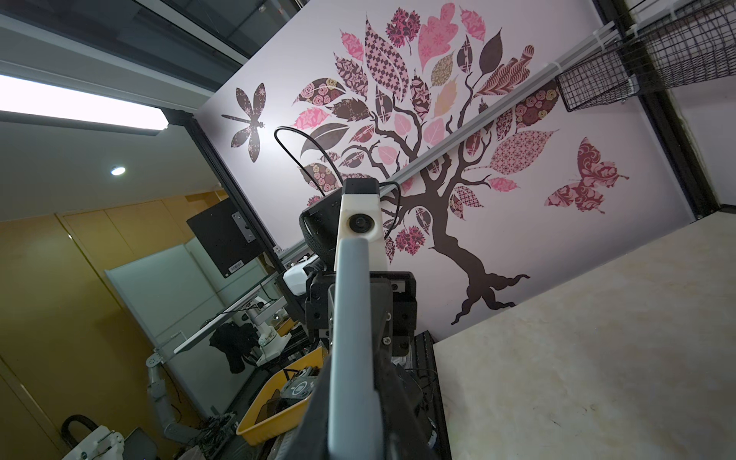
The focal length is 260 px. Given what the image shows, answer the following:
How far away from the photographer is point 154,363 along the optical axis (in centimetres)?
241.7

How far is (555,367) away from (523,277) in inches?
11.28

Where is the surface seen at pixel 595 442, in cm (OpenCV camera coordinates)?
(34.0, 29.9, 36.9)

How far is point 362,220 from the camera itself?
0.653ft

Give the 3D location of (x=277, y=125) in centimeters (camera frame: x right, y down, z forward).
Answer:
(-23.9, -26.0, 77.1)

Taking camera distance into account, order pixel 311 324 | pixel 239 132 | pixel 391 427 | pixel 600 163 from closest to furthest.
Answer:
pixel 391 427
pixel 311 324
pixel 600 163
pixel 239 132

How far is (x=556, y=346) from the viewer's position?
521mm

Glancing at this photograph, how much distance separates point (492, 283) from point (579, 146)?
399 millimetres

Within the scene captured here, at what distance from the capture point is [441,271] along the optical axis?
773mm

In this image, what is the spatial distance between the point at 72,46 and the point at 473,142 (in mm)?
2562

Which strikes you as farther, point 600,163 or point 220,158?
point 220,158

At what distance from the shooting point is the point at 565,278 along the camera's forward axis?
71.3 cm

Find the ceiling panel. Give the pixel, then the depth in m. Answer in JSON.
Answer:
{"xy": [83, 106], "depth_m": 0.497}

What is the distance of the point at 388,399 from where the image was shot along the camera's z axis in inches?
2.73

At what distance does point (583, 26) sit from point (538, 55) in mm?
104

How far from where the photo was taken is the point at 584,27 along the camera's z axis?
0.60 meters

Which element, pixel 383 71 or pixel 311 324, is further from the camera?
pixel 383 71

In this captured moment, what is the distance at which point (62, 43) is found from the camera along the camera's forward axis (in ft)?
5.41
